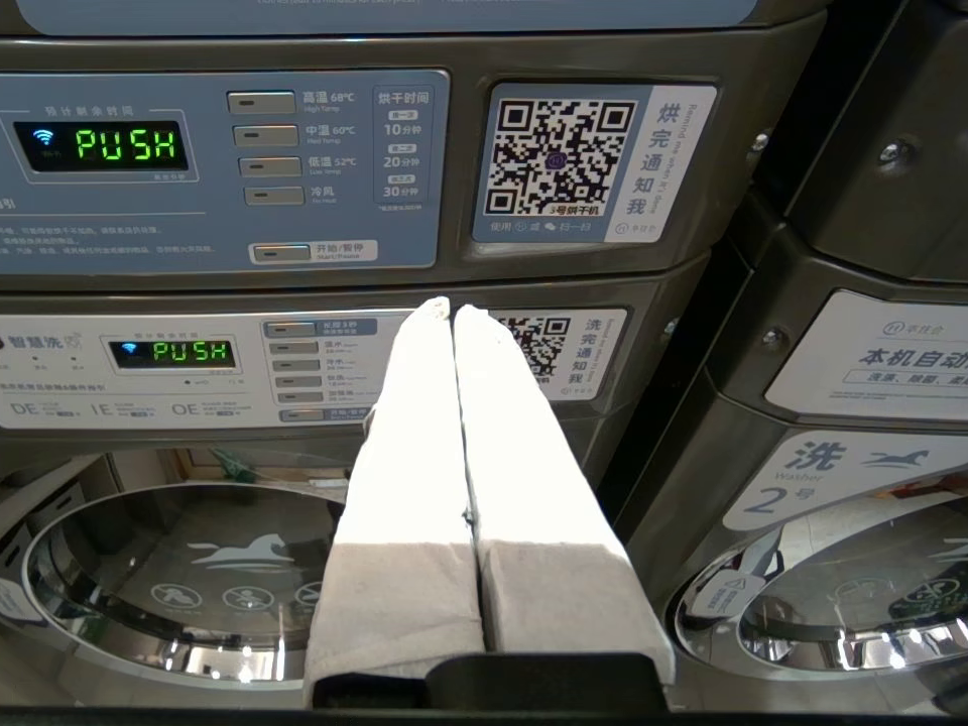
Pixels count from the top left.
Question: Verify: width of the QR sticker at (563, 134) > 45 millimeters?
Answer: yes

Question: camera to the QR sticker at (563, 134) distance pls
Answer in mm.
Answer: 300 millimeters

